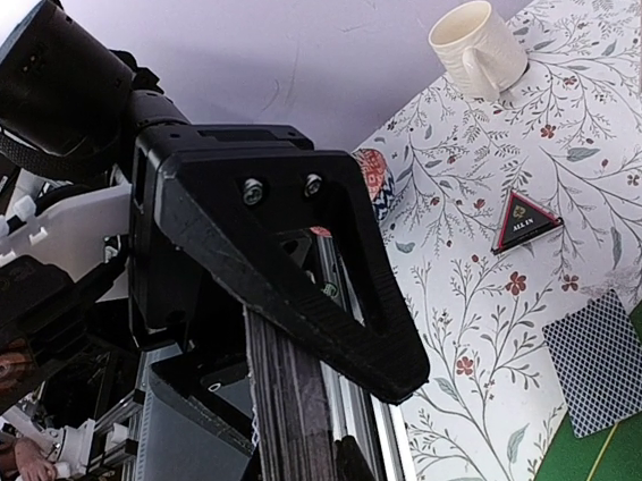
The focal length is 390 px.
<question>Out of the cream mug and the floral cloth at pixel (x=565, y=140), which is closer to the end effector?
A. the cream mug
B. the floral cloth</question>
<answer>B</answer>
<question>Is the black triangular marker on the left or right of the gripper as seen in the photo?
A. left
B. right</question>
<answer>B</answer>
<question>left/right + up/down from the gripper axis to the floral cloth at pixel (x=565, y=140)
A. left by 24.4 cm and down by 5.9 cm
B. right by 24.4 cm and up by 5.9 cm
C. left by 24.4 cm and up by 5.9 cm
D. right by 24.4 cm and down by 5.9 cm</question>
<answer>B</answer>
